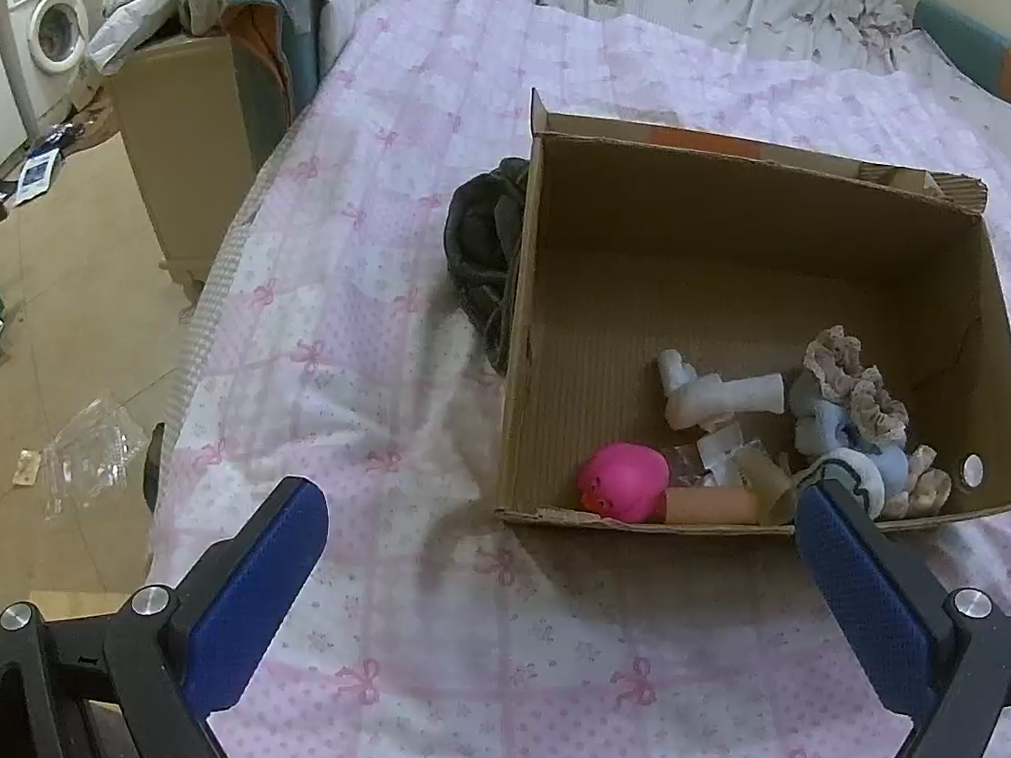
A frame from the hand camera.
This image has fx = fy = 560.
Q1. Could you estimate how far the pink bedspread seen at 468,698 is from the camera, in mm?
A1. 201

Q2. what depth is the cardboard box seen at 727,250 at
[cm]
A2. 34.3

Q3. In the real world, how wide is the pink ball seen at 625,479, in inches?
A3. 1.8

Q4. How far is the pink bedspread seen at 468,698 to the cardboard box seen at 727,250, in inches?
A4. 11.4

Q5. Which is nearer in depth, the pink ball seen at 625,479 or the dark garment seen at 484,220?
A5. pink ball

